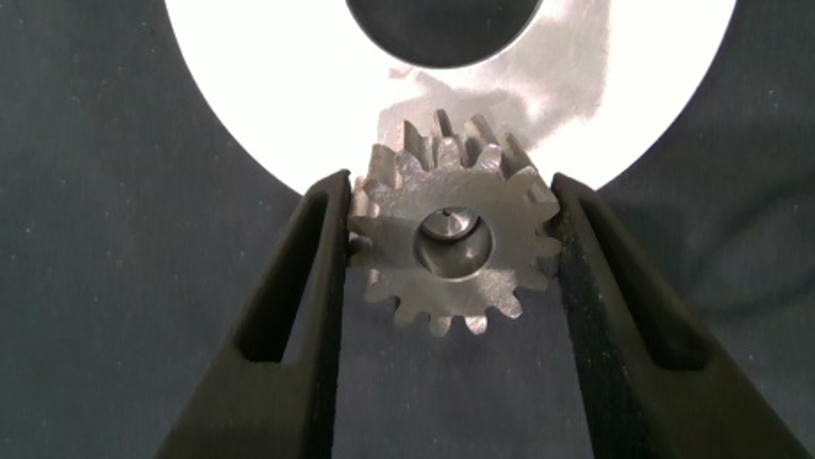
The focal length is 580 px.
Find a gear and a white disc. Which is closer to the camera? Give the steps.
Gear: at (465, 257), depth ≈ 11.7 cm
White disc: at (587, 85), depth ≈ 14.1 cm
Depths: 11.7 < 14.1
Answer: gear
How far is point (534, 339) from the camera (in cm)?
17.1
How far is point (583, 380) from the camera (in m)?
0.098
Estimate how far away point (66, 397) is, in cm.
18.4
